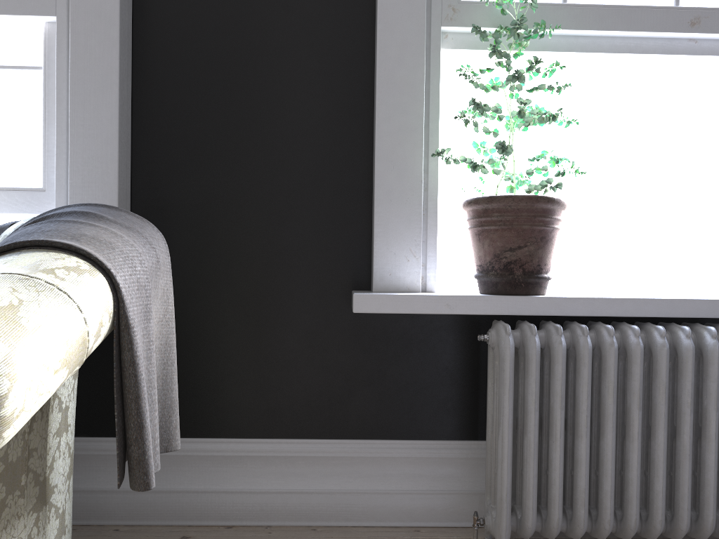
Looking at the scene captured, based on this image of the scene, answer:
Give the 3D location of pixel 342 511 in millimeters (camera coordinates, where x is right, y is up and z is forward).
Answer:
(-66, -886, 2403)

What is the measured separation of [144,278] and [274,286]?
4.00 feet

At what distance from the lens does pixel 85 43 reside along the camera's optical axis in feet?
7.37

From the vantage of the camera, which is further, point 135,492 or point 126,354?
point 135,492

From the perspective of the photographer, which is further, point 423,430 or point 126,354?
point 423,430

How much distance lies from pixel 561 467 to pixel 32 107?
7.59 feet

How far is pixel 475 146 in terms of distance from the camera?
2.38m

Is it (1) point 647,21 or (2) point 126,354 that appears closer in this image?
(2) point 126,354

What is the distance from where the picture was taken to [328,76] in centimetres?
241

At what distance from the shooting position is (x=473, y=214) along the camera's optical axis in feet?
7.28

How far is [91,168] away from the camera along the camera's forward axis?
2.26 meters

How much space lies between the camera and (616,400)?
219 centimetres

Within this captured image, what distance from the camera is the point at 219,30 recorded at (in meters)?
2.40

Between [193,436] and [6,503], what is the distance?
1315mm

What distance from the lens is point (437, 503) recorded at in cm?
242

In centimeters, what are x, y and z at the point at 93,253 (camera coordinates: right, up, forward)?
(-46, 5, 108)

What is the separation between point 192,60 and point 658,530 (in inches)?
93.7

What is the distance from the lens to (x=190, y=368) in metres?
2.42

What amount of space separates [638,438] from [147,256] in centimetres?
168

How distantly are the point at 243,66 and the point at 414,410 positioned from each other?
1.49m

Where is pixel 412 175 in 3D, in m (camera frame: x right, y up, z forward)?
(0.19, 0.39, 2.29)
